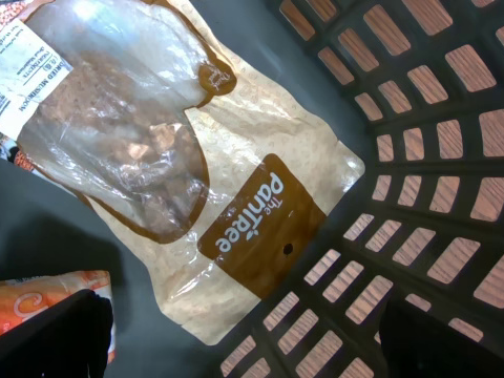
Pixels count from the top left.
- In this image, how far are the gripper's fingertips from the ungrasped brown bag at pixel (167, 180)?
- 10.1 cm.
